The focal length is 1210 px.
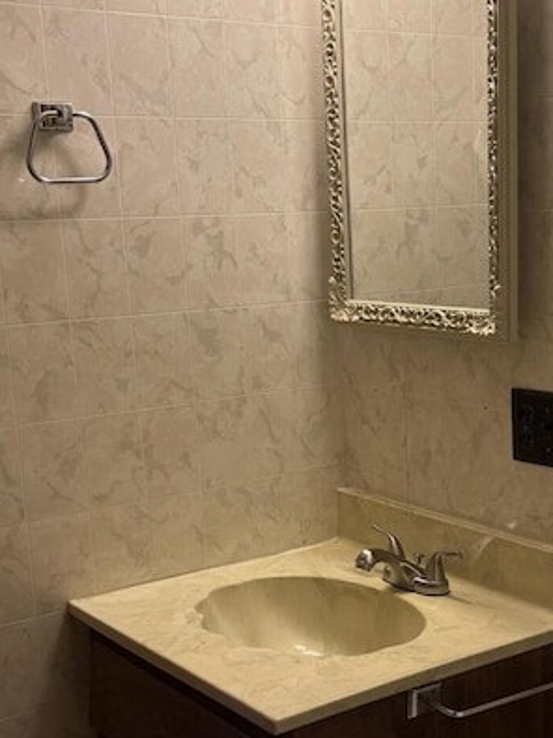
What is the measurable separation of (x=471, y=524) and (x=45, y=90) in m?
1.01

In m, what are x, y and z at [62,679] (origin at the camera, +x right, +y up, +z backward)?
(-0.37, -0.55, -2.14)

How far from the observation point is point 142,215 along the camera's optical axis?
2154mm

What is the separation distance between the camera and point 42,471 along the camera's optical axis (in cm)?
210

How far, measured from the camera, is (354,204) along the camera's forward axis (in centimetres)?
223

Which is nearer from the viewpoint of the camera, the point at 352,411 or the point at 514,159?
the point at 514,159

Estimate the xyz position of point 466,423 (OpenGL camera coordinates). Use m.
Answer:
(0.33, -0.09, -2.10)

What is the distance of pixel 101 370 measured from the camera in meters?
2.14

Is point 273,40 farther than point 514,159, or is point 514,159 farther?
point 273,40

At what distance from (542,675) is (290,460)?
0.70 m

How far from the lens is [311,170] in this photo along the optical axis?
232 cm

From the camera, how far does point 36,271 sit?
207 centimetres

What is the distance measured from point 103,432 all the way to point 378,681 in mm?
718

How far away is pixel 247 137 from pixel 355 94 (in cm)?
21

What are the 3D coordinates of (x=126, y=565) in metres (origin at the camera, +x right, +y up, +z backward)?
(-0.27, -0.35, -2.19)

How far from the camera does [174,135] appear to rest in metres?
2.17

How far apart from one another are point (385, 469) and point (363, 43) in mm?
769

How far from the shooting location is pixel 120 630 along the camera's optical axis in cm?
199

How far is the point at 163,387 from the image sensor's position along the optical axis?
2203mm

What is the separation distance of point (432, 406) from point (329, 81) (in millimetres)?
614
